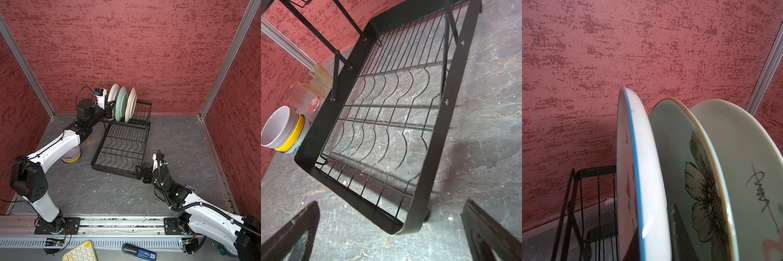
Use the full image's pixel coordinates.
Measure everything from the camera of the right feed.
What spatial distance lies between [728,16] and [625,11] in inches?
10.68

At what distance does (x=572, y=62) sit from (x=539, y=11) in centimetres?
6.9

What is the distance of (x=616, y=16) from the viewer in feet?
0.835

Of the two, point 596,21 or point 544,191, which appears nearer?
point 596,21

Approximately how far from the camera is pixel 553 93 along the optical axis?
271 millimetres

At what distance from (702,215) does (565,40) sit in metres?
0.292

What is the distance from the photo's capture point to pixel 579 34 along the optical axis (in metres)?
0.246

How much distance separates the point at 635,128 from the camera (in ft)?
0.278

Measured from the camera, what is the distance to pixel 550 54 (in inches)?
9.55

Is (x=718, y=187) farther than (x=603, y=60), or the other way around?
(x=603, y=60)

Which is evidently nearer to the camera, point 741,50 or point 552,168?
point 552,168

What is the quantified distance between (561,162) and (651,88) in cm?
26.4

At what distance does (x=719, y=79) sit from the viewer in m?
0.460

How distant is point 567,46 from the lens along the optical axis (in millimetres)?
247

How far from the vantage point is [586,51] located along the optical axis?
0.261 meters

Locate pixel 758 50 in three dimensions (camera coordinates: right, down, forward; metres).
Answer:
(0.370, -0.260, 0.490)

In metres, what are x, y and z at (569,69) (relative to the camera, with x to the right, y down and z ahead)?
(-0.143, -0.100, 0.264)
